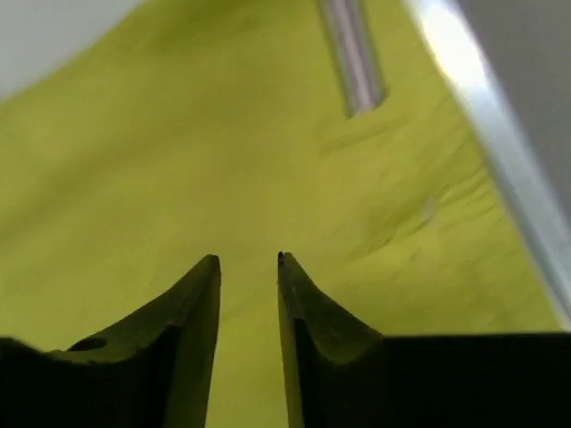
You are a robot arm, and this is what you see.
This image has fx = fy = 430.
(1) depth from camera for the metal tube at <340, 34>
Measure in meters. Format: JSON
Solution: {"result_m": 0.277}
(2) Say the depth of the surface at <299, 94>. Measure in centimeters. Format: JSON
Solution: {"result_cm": 28.1}
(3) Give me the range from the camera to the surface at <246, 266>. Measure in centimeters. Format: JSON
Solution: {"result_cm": 29.4}
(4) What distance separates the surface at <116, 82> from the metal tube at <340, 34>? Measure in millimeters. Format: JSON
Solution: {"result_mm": 165}
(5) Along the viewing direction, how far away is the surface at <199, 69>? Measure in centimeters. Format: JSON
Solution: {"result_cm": 29.7}
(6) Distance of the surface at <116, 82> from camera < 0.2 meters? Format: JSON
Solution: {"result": false}
